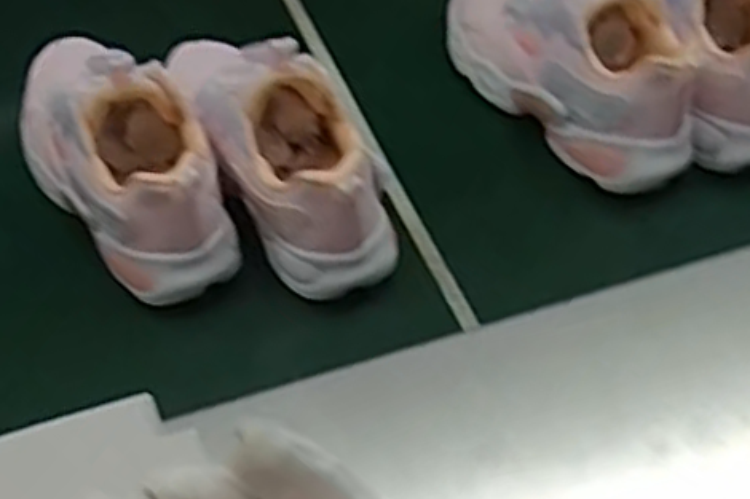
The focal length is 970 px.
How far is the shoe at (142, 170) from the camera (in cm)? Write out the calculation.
Edges: (47, 43), (210, 287)
Real size across the view ≈ 17.7 cm
Apparent size = √((210 - 47)² + (287 - 43)²) = 293 px
Depth = focal length · real size / apparent size = 970 · 17.7 / 293 = 58.6 cm
